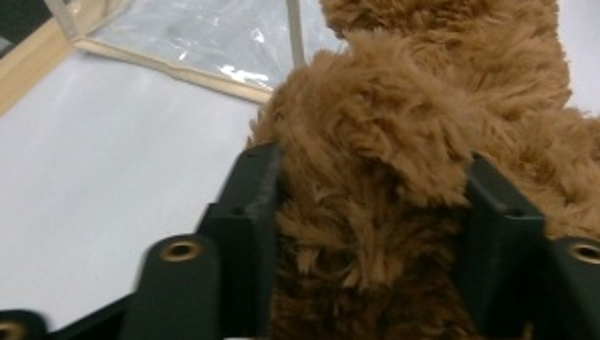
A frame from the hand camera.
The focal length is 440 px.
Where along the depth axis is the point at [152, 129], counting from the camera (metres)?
0.306 metres
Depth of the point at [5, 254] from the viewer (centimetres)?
27.5 centimetres
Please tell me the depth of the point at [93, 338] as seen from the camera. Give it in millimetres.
63 millimetres
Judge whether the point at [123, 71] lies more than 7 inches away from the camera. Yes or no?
yes
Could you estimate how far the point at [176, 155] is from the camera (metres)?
0.291 metres
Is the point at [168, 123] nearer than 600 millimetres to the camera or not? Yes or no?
yes
